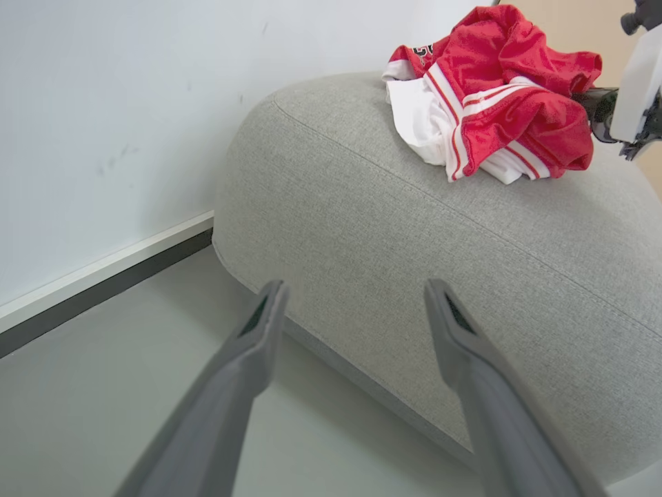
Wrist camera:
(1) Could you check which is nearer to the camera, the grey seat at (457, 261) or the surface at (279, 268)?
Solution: The grey seat at (457, 261)
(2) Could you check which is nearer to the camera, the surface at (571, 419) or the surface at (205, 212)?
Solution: The surface at (571, 419)
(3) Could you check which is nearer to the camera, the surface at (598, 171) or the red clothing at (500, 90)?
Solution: The red clothing at (500, 90)
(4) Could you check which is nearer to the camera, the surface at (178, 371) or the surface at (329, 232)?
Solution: The surface at (329, 232)
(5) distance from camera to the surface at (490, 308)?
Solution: ~0.288 meters
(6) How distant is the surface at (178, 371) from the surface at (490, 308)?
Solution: ~0.372 meters
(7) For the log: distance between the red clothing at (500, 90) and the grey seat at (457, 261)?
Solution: ~0.153 meters
